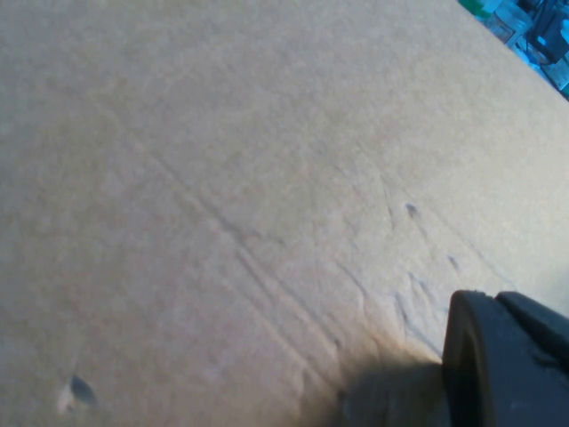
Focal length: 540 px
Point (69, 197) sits 11 cm from the camera.
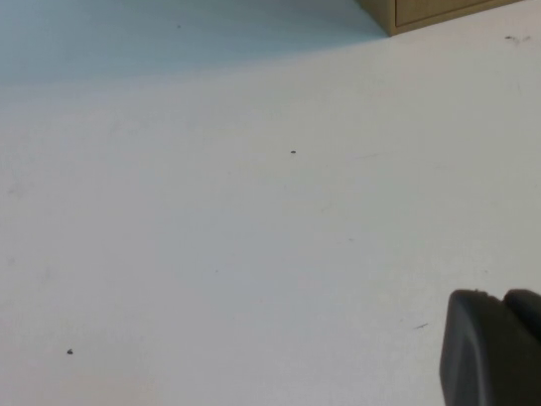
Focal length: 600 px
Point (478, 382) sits 9 cm from the camera.
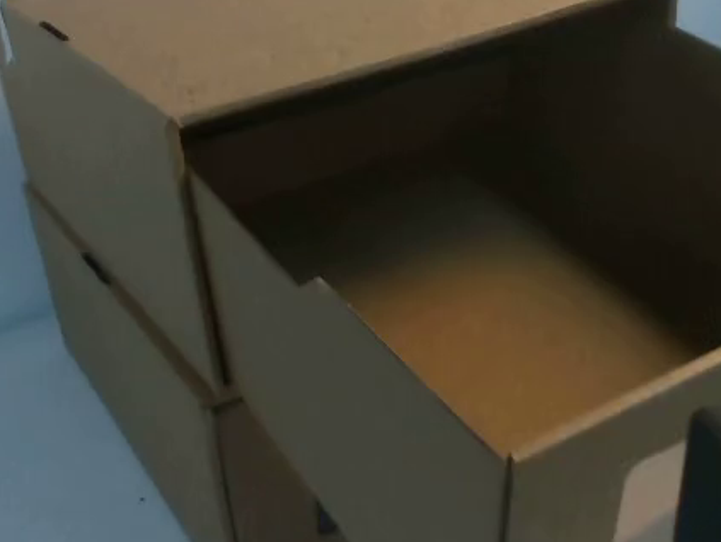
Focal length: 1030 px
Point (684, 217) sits 52 cm from the camera.
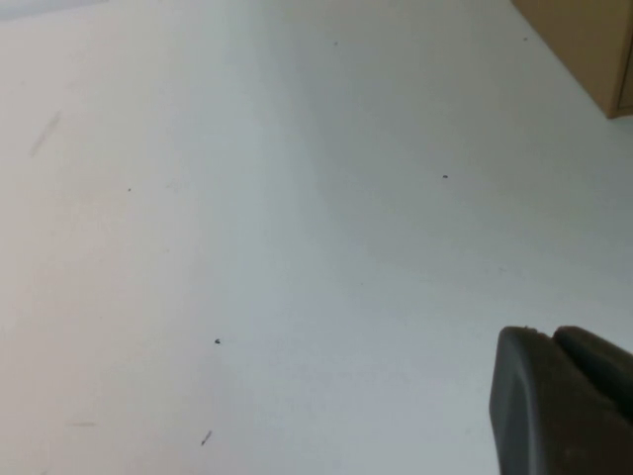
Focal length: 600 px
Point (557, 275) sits 29 cm from the camera.
